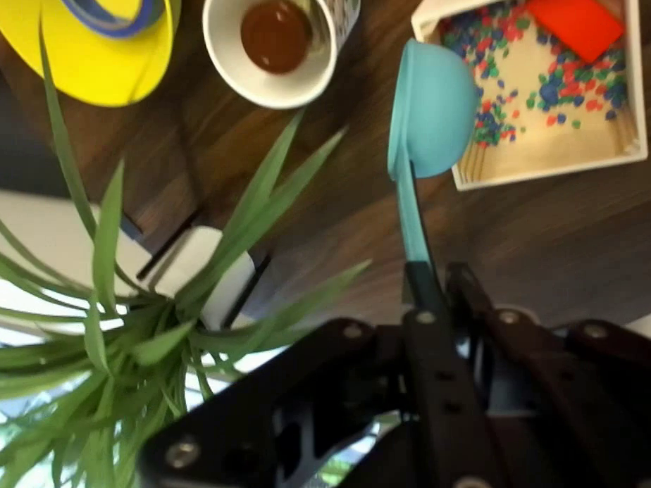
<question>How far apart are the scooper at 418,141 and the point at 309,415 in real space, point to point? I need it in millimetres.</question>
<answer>134 millimetres.</answer>
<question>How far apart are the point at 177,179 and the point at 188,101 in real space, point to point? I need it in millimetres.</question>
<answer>98 millimetres.</answer>
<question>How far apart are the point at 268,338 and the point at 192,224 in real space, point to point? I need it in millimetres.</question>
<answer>255 millimetres.</answer>
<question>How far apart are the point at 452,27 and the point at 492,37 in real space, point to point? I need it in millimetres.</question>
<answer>30 millimetres.</answer>
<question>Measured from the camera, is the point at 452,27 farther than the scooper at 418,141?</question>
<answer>Yes.</answer>
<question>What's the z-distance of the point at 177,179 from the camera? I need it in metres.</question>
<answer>0.578 metres.</answer>
